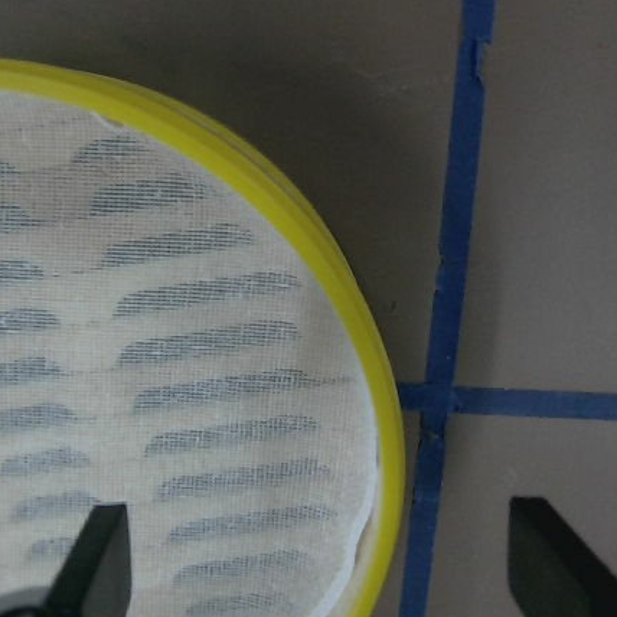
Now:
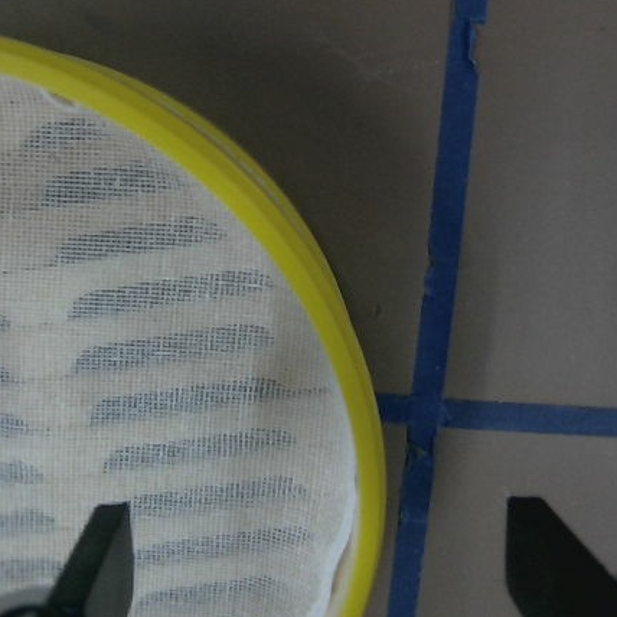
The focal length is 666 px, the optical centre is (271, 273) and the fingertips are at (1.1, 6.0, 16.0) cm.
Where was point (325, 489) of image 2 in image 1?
[347, 469]
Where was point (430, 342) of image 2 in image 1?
[441, 334]
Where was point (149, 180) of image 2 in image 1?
[187, 191]
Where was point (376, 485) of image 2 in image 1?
[397, 464]
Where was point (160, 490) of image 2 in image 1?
[197, 472]
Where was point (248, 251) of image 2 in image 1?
[278, 254]
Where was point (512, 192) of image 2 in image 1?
[516, 196]
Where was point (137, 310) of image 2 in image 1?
[176, 309]
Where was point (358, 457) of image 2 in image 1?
[379, 440]
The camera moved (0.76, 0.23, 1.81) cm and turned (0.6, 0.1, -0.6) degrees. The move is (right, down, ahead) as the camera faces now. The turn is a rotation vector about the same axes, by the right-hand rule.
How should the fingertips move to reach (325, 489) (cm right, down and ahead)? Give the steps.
Same point in image 1: (347, 469)
Lens distortion: small
Without the rotation = (347, 469) rotated by (-0.6, -0.1, 0.6) degrees = (344, 477)
Shift in x = 344 - 325 = 19 px
Pixels from centre = 344 - 271 = 73 px
Depth = (focal length * move right - pixels from centre * move ahead) / shift = (666 * 0.76 - 73 * 1.81) / 19 = (506.16 - 132.13) / 19 = 374.03 / 19 = 19.7 cm
Right of the camera = (x - centre x) * depth / focal length = (325 - 271) * 19.7 / 666 = 1.6 cm
Down from the camera = (y - centre y) * depth / focal length = (489 - 273) * 19.7 / 666 = 6.4 cm
From the fingertips = (right, down, depth) - fingertips = (1.6, 6.4, 19.7) - (1.1, 6.0, 16.0) = (0.5, 0.4, 3.7) cm
If I closed now, would that point be between the fingertips? no
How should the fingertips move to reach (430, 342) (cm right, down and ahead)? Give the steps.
Same point in image 1: (441, 334)
Lens distortion: small
Without the rotation = (441, 334) rotated by (-0.6, -0.1, 0.6) degrees = (439, 343)
Shift in x = 439 - 430 = 9 px, too small to triangulate
Estimated depth ≈ 20.9 cm
Right of the camera = (x - centre x) * depth / focal length = (430 - 271) * 20.9 / 666 = 5.0 cm
Down from the camera = (y - centre y) * depth / focal length = (342 - 273) * 20.9 / 666 = 2.2 cm
From the fingertips = (right, down, depth) - fingertips = (5.0, 2.2, 20.9) - (1.1, 6.0, 16.0) = (3.9, -3.8, 4.9) cm
If I closed now, would that point be between the fingertips? no
